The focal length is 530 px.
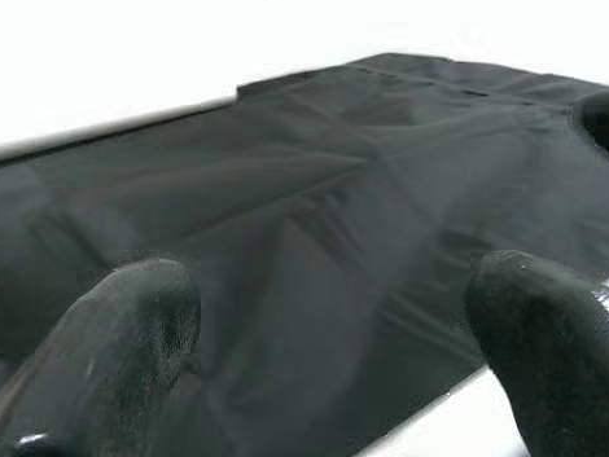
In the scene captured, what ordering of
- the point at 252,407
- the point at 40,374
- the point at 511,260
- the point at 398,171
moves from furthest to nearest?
the point at 398,171 > the point at 252,407 > the point at 511,260 > the point at 40,374

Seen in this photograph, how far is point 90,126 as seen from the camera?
1.826 feet

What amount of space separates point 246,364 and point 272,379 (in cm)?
1.6

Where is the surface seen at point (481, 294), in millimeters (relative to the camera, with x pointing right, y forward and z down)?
(32, 96, 12)

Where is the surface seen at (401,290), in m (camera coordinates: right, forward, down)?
(0.054, 0.296, 0.035)

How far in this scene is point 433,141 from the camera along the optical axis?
51.9cm

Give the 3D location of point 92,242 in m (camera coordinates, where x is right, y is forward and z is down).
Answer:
(-0.144, 0.353, 0.010)

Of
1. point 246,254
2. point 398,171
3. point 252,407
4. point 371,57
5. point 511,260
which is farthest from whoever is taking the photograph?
point 371,57

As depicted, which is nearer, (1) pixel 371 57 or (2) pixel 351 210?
(2) pixel 351 210

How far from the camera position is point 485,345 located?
0.09 meters

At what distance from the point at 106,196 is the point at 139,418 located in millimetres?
380

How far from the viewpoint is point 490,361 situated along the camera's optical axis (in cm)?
9.1

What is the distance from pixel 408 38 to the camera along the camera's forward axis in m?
0.86

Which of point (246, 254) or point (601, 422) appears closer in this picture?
point (601, 422)

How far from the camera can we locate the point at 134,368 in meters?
0.07

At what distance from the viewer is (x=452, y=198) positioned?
405mm

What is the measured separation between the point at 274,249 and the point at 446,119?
0.33m

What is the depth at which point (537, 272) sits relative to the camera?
0.08 meters

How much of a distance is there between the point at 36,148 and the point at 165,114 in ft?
0.50

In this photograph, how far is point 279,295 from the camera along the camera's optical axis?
291 mm

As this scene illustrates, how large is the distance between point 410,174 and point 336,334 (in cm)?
22.7

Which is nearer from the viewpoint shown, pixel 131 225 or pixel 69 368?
pixel 69 368
